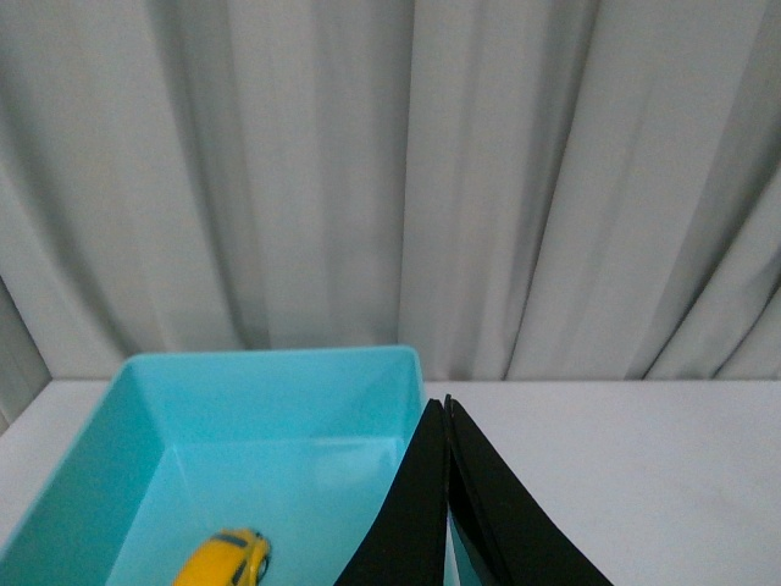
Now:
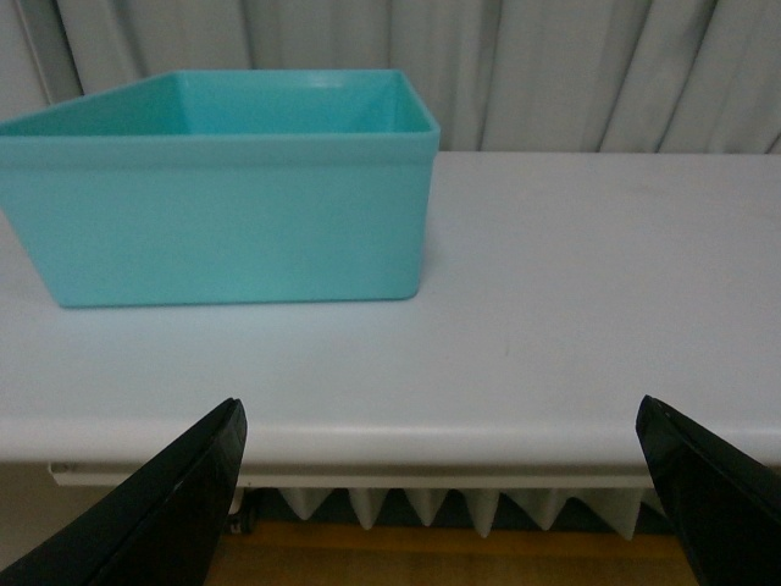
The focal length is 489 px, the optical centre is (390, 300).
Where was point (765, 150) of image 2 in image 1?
out of view
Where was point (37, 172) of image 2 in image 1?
out of view
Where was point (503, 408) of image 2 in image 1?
hidden
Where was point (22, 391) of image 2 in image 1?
out of view
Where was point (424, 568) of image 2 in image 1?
out of view
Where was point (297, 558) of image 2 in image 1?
out of view
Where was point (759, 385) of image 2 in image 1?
out of view
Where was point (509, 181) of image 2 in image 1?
hidden
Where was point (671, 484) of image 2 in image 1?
on the gripper
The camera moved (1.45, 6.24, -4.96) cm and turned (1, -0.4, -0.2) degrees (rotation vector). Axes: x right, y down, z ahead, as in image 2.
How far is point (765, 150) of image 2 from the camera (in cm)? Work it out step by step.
In image 1: out of view, so can't triangulate
Depth by eye ≈ 64.3 cm
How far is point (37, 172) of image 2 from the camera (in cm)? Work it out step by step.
In image 1: out of view, so can't triangulate
Depth by eye ≈ 26.6 cm
